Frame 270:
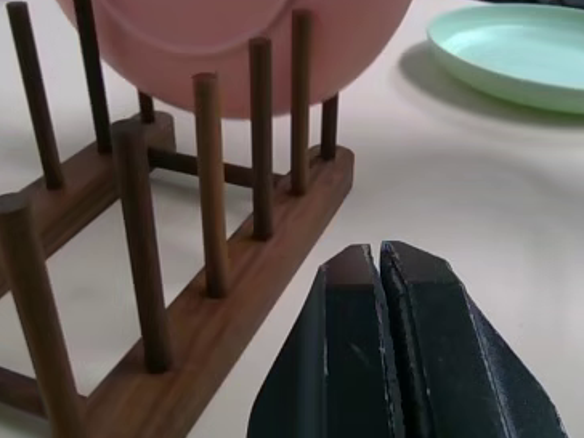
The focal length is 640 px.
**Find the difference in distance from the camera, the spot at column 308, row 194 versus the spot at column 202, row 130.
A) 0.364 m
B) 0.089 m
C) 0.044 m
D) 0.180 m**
B

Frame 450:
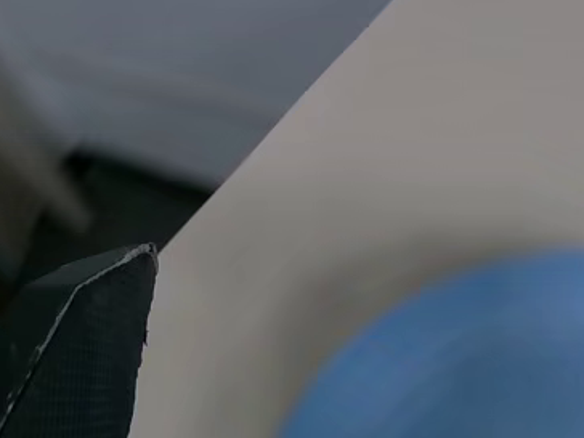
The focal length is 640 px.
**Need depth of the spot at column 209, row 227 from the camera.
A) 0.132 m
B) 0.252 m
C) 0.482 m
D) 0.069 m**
B

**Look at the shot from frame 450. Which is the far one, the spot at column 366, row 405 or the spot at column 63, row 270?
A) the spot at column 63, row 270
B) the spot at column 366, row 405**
B

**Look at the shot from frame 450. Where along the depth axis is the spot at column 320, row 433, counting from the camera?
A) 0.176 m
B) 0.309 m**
A

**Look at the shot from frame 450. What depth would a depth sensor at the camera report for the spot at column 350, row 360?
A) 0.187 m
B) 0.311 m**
A

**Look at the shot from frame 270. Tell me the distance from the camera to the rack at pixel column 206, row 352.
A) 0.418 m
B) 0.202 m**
B

